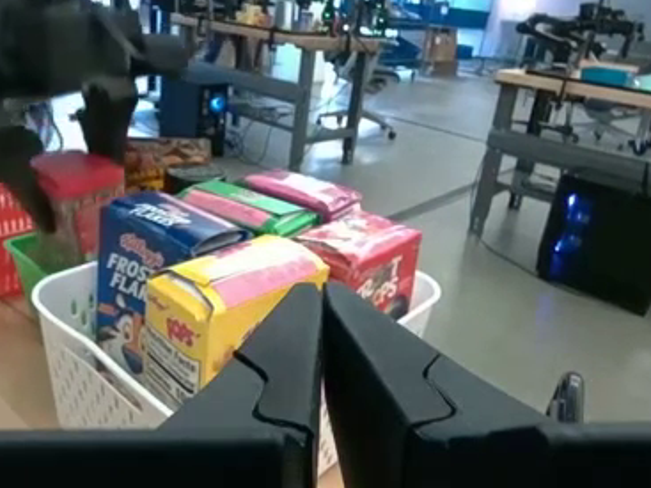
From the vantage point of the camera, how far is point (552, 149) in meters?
2.092

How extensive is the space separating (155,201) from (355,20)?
8.576ft

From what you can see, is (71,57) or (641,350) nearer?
(71,57)

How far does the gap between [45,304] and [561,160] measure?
206.9 centimetres

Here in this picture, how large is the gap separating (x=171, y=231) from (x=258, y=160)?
9.033 feet

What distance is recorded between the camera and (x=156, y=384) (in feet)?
0.780

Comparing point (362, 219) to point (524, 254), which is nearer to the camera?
point (362, 219)

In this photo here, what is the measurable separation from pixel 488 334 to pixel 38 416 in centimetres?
162.3

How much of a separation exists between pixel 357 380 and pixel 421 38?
4.245 m

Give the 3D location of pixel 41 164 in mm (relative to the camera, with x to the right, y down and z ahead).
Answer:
(-171, -48, 331)

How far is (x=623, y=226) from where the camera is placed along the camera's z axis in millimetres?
2006

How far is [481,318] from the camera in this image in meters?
1.876

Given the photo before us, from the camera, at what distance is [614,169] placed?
199.3cm

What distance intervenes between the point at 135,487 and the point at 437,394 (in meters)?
0.040

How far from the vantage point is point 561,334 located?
185.6cm

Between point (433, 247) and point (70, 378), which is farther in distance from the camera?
point (433, 247)

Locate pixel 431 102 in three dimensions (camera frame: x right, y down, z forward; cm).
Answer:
(76.6, -103.6, 422.1)

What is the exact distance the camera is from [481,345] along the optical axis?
173.5 cm

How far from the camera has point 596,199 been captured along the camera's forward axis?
6.705ft

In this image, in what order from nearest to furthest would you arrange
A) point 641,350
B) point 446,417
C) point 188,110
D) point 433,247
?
point 446,417 → point 641,350 → point 433,247 → point 188,110

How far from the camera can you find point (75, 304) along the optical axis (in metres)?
0.300

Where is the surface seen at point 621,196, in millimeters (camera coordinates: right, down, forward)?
(982, -162, 1989)

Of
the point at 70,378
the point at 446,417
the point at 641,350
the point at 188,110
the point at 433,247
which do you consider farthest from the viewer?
the point at 188,110
